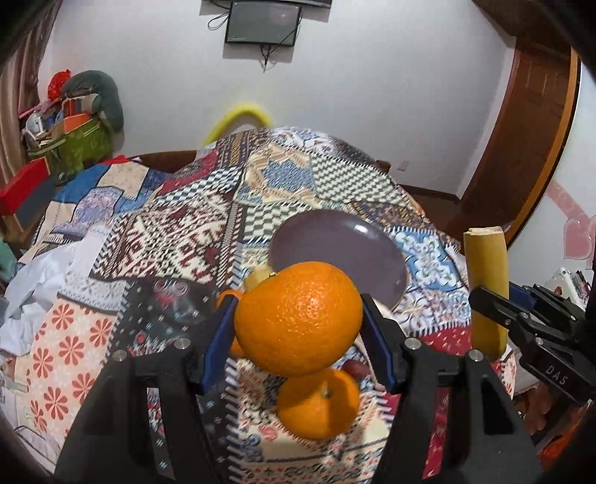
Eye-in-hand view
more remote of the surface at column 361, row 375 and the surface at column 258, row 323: The surface at column 361, row 375
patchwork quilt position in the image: column 178, row 231
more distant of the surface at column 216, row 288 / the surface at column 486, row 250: The surface at column 216, row 288
